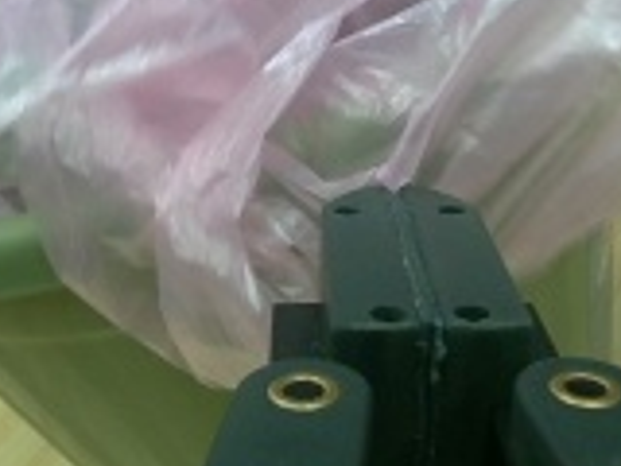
the spot at pixel x=471, y=273 distance from the spot at pixel x=537, y=196 (cm):
6
the spot at pixel x=417, y=316 camera distance (cm):
9
the spot at pixel x=393, y=316 camera distance (cm):
9
the spot at pixel x=471, y=273 vs the spot at pixel x=556, y=464 closest:
spot at pixel x=556, y=464
the spot at pixel x=498, y=429 compared to the spot at pixel x=537, y=196, nearer:
spot at pixel x=498, y=429
the spot at pixel x=595, y=429 camera distance (cm):
7
